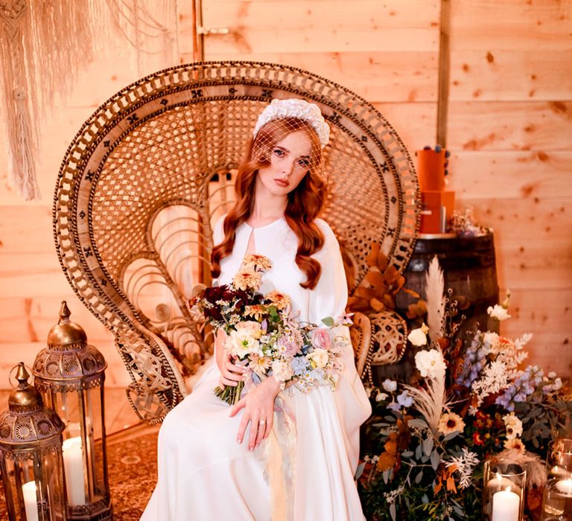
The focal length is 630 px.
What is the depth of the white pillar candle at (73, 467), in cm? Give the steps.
Edge pixels: (71, 437), (78, 505)
True span ≈ 21.9 cm
Apparent span = √((78 − 71)² + (505 − 437)²) = 68 px
Distance = focal length × true span ÷ apparent span = 630 × 21.9 ÷ 68 = 202.9 cm
